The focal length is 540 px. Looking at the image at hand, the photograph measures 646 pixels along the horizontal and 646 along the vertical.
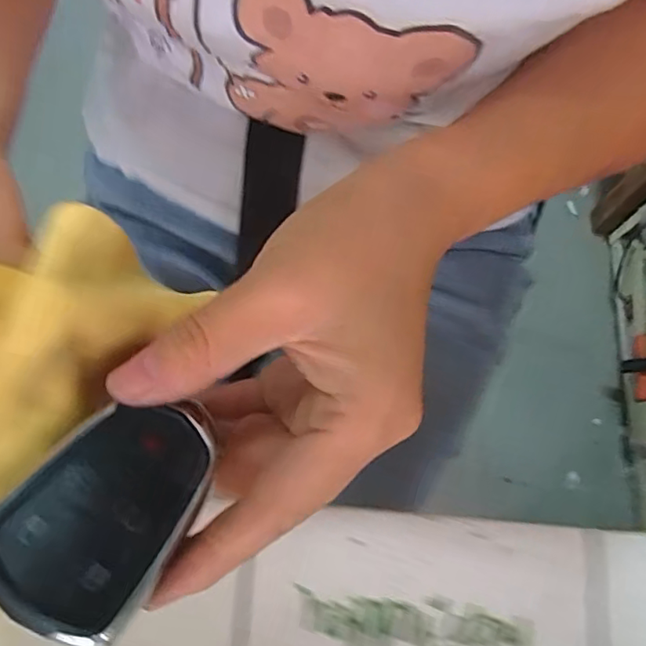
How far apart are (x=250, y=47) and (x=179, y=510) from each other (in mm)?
174

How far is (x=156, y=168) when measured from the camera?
1.123 feet

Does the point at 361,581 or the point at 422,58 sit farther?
the point at 422,58

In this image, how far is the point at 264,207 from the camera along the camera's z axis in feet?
1.016

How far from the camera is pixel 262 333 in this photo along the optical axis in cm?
14.4

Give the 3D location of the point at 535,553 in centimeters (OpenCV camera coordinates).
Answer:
(7.3, 8.1, 19.0)

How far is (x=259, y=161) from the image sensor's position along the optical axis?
0.997 ft

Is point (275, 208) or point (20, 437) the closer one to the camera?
point (20, 437)

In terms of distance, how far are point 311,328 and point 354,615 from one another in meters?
0.105

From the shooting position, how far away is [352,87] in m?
0.226

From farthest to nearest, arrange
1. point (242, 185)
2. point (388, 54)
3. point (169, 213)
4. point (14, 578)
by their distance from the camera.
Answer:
1. point (169, 213)
2. point (242, 185)
3. point (388, 54)
4. point (14, 578)

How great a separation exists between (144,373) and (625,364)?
969mm

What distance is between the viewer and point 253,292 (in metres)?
0.144

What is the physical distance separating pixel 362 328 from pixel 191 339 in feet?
0.145

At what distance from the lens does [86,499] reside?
4.86 inches

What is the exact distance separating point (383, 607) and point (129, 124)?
0.983ft

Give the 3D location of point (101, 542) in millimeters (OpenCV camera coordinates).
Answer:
(-53, 52, 120)

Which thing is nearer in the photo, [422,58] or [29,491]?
[29,491]

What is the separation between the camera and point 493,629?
0.590 feet

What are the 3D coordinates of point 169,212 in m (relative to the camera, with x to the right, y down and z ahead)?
(-0.099, -0.069, 0.348)

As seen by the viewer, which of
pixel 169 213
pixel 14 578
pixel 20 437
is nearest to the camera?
pixel 14 578

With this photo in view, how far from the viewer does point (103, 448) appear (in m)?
0.130

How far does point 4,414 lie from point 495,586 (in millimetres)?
166
